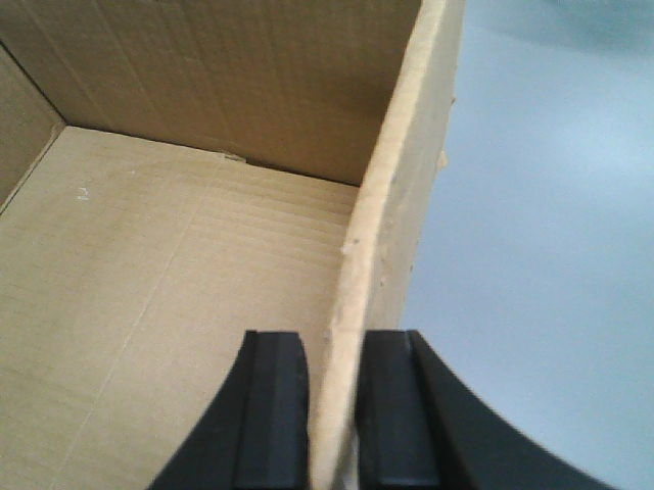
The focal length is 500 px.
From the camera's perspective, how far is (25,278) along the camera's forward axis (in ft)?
1.072

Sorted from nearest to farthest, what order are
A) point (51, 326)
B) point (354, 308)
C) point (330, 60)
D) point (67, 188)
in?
1. point (354, 308)
2. point (330, 60)
3. point (51, 326)
4. point (67, 188)

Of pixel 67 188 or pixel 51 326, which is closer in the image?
pixel 51 326

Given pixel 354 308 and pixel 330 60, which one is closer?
pixel 354 308

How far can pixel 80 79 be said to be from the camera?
1.104 feet

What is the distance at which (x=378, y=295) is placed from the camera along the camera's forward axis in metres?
0.113

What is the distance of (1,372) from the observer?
0.296 m

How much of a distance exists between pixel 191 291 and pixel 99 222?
0.088 metres

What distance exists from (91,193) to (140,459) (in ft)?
0.624

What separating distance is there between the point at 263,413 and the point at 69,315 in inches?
10.75

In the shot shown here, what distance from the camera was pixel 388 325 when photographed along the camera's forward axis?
152 millimetres

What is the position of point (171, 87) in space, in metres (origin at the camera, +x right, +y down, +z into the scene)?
(-0.095, -0.086, 0.311)

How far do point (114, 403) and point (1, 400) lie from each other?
68 mm

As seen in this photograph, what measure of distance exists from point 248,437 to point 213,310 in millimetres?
235

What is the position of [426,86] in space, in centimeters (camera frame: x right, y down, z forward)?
(2.5, -3.5, 12.4)

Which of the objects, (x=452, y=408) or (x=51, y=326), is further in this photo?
(x=51, y=326)

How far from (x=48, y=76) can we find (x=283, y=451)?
34.8cm

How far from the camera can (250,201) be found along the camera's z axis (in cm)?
33.7

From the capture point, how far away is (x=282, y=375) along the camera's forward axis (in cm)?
9.0

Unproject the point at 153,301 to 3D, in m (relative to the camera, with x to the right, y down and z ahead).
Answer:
(-0.105, 0.046, 0.310)

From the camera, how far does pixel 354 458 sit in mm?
90

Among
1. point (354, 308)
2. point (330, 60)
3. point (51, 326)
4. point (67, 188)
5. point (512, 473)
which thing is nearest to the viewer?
point (512, 473)

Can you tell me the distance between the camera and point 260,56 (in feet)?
0.861
